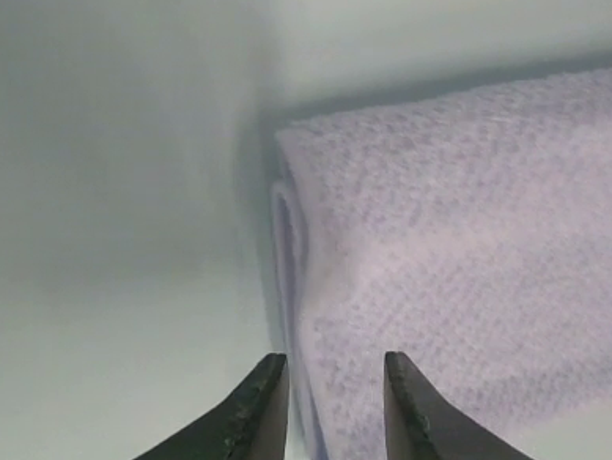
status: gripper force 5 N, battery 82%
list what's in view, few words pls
folded light purple cloth, pale surface, two dark gripper fingers

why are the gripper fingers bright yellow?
They aren't yellow, the gripper fingers are black or dark grey.

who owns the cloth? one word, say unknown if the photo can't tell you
Unknown

How far away from the viewer does point (117, 271) sit? Answer in centimeters. Use a full sentence.
The estimated depth of point (117, 271) from the camera is 16.2 cm.

Point (345, 178) and the lavender towel near (556, 241): which is further from the camera? Use a full sentence.
Looking at point (345, 178) and the lavender towel near (556, 241), the one further back is the lavender towel near (556, 241).

I need to know if point (593, 356) is closer than 10 cm to the camera. (Y/N)
N

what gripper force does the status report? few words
5 N

